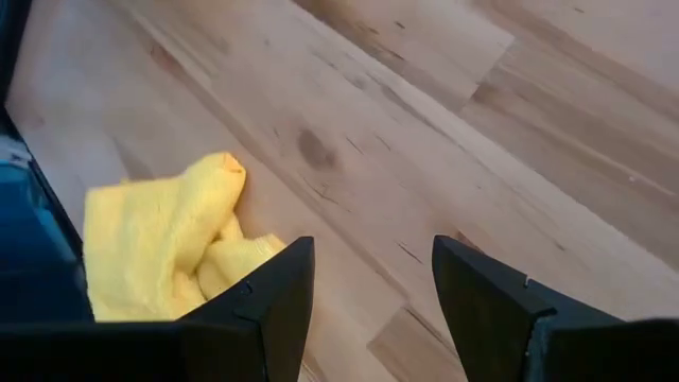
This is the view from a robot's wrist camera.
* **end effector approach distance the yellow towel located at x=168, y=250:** 0.088 m
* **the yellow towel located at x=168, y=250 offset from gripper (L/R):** left by 0.120 m
